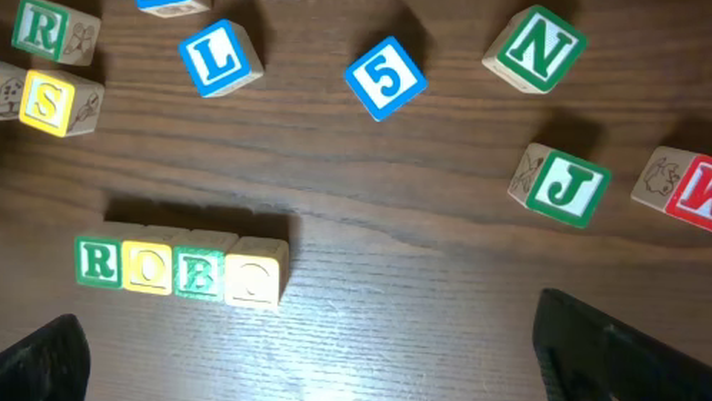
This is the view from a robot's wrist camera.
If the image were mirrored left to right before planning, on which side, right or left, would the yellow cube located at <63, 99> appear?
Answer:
right
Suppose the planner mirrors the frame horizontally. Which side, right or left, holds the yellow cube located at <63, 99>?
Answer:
right
